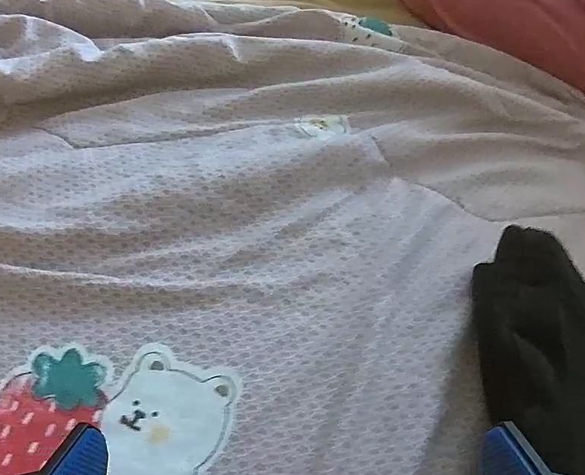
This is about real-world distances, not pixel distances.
Quick check: how far is the spot at (292, 366) from the spot at (279, 389)? Roughly is fine. Write numbers in words.
=> Twelve millimetres
Quick check: how far is the spot at (212, 339) from the spot at (225, 248)? Roughly is fine. Write numbers in words.
=> Forty-eight millimetres
Quick check: how far is the spot at (373, 2) from the spot at (281, 187)? Roughly is fine. Write numbers in words.
=> Three hundred ninety-three millimetres
How far does the camera sit from the spot at (373, 2)? Roughly is fine. Write numbers in words.
=> Five hundred eleven millimetres
What depth would a depth sensor at the camera report for the spot at (225, 248)? Roughly is fine. Write numbers in words.
=> Two hundred thirteen millimetres
